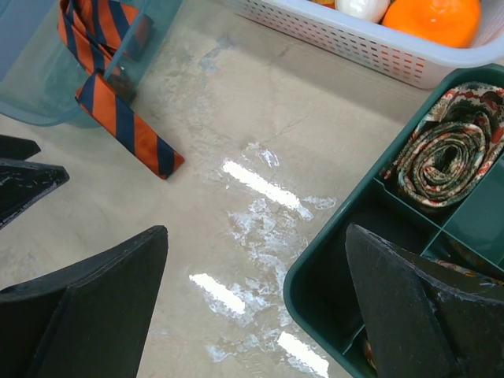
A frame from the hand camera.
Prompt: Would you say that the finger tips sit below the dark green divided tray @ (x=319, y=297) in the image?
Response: No.

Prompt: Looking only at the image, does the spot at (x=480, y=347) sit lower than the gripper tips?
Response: Yes.

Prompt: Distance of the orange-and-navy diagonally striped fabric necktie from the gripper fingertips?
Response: I estimate 43.4 centimeters.

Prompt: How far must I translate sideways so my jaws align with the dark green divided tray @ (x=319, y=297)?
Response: About 5.2 centimeters to the right, I think.

